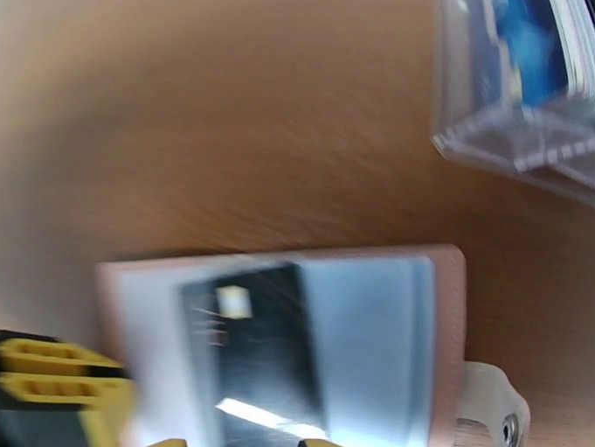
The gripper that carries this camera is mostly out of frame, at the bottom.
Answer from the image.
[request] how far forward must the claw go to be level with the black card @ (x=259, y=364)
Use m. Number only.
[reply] 0.050
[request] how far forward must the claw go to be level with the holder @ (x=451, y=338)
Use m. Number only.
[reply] 0.032
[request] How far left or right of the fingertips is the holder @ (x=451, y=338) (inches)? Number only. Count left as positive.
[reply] -2.6
